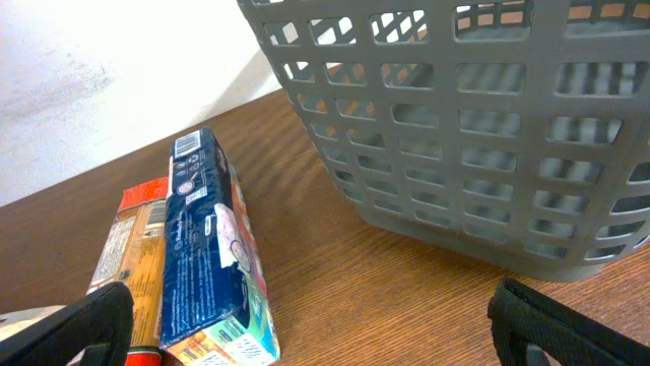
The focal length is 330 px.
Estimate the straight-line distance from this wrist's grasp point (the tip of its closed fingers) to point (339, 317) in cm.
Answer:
17.3

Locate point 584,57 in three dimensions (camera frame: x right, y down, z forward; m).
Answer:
(0.083, -0.041, 0.105)

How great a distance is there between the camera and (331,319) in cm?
25.4

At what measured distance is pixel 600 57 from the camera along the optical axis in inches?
4.05

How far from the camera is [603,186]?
0.460 feet

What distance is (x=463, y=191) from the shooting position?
0.193 meters

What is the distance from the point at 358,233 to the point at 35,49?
20.98 inches

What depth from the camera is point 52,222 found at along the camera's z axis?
0.483 meters

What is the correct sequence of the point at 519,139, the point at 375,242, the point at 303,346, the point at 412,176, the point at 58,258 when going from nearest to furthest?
the point at 519,139, the point at 412,176, the point at 303,346, the point at 375,242, the point at 58,258

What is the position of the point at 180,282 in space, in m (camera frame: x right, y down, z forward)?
(-0.100, 0.067, 0.225)

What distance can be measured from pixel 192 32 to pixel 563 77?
51.0 cm

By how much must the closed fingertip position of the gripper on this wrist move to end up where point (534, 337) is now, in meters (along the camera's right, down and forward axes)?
(0.049, 0.002, -0.020)

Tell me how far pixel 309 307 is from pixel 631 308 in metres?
0.215

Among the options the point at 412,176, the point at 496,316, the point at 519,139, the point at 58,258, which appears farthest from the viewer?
the point at 58,258

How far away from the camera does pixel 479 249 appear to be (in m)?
0.241

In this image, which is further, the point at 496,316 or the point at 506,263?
the point at 506,263

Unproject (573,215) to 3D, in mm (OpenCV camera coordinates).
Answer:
(122, 16, 162)

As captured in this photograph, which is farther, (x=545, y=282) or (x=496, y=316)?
(x=545, y=282)

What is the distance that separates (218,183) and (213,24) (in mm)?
338

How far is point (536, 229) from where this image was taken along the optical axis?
18.8 cm

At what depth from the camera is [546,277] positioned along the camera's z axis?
218mm

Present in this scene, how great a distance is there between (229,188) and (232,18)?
33.3 cm

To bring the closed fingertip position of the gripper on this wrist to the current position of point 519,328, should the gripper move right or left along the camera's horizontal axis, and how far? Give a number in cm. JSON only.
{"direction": "right", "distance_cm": 4.8}

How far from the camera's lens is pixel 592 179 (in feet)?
0.470

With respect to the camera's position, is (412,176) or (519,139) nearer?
(519,139)

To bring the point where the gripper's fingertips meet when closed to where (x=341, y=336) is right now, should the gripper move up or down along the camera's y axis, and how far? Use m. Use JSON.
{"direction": "down", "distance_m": 0.078}

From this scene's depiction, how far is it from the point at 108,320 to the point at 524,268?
0.244 meters
